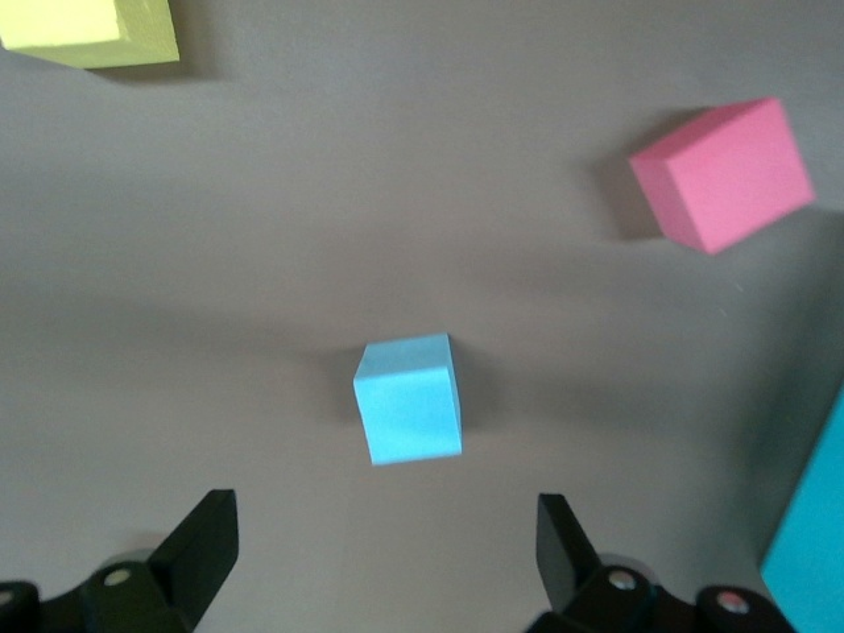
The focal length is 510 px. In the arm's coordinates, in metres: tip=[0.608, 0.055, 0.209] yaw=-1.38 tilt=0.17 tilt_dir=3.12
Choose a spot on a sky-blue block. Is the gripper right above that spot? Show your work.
Sky-blue block: pixel (405, 383)
Spot straight below the gripper: (417, 321)
Gap right in the picture ≈ -0.005 m
Gap up in the picture ≈ -0.020 m
Picture right, in the arm's axes = (cos(yaw), sin(yaw)) = (cos(-1.38), sin(-1.38)) = (0.190, -0.982)
Picture up, in the arm's axes = (-sin(yaw), cos(yaw)) = (0.982, 0.190)
Move = gap right · picture right + gap up · picture up = -0.005 · (0.190, -0.982) + (-0.020) · (0.982, 0.190) = (-0.021, 0.001) m
Goal = tip + move = (0.608, 0.055) + (-0.021, 0.001) = (0.587, 0.056) m
Distance to move = √((-0.021)² + 0.001²) = 0.021 m
Lined up (within 0.02 m)? 0.021 ≥ 0.02, so no
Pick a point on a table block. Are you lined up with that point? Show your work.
Table block: pixel (719, 178)
Spot straight below the gripper: (417, 321)
Gap right in the picture ≈ 0.165 m
Gap up in the picture ≈ 0.097 m
Picture right, in the arm's axes = (cos(yaw), sin(yaw)) = (cos(-1.38), sin(-1.38)) = (0.190, -0.982)
Picture up, in the arm's axes = (-sin(yaw), cos(yaw)) = (0.982, 0.190)
Move = gap right · picture right + gap up · picture up = 0.165 · (0.190, -0.982) + 0.097 · (0.982, 0.190) = (0.127, -0.144) m
Goal = tip + move = (0.608, 0.055) + (0.127, -0.144) = (0.735, -0.089) m
Distance to move = √(0.127² + (-0.144)²) = 0.192 m
Lined up (within 0.02 m)? 0.192 ≥ 0.02, so no
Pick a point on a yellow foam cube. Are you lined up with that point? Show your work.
Yellow foam cube: pixel (81, 33)
Spot straight below the gripper: (417, 321)
Gap right in the picture ≈ -0.166 m
Gap up in the picture ≈ 0.172 m
Picture right, in the arm's axes = (cos(yaw), sin(yaw)) = (cos(-1.38), sin(-1.38)) = (0.190, -0.982)
Picture up, in the arm's axes = (-sin(yaw), cos(yaw)) = (0.982, 0.190)
Move = gap right · picture right + gap up · picture up = -0.166 · (0.190, -0.982) + 0.172 · (0.982, 0.190) = (0.137, 0.196) m
Goal = tip + move = (0.608, 0.055) + (0.137, 0.196) = (0.745, 0.251) m
Distance to move = √(0.137² + 0.196²) = 0.239 m
Lined up (within 0.02 m)? 0.239 ≥ 0.02, so no
